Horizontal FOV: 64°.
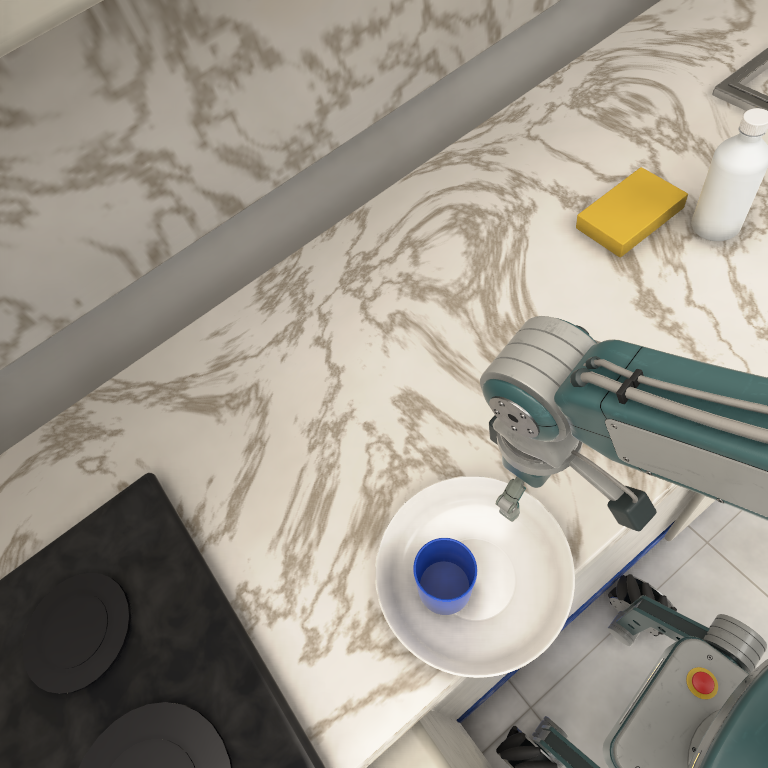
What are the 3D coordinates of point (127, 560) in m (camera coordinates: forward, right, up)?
(0.799, -0.333, -0.229)

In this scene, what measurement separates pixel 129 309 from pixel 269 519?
23.90 inches

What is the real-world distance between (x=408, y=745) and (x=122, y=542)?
0.440 m

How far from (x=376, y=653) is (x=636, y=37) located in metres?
1.186

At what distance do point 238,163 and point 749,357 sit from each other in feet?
2.782

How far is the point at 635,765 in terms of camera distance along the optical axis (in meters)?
0.972

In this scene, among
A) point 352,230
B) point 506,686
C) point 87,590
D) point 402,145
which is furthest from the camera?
point 506,686

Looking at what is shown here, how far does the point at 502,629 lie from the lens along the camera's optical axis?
686 millimetres

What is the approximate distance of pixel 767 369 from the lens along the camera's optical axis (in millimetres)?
795

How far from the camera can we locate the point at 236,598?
77.2 centimetres

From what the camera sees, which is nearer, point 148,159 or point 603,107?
point 148,159

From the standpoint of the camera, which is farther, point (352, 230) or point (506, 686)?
point (506, 686)

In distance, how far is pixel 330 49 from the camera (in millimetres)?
1028

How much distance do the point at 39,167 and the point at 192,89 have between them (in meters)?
0.250

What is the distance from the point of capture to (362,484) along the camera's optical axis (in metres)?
0.818

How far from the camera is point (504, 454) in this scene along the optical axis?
50.3 cm

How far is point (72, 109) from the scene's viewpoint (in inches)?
33.41

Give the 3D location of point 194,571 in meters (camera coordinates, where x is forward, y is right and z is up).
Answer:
(0.775, -0.239, -0.236)

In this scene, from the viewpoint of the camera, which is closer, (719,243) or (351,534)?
(351,534)

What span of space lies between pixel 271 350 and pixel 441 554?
0.427 metres

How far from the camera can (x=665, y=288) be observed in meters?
0.884

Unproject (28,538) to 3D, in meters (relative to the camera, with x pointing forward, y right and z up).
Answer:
(0.870, -0.503, -0.219)

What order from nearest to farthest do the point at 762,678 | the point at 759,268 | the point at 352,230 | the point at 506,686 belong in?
the point at 762,678 < the point at 759,268 < the point at 352,230 < the point at 506,686
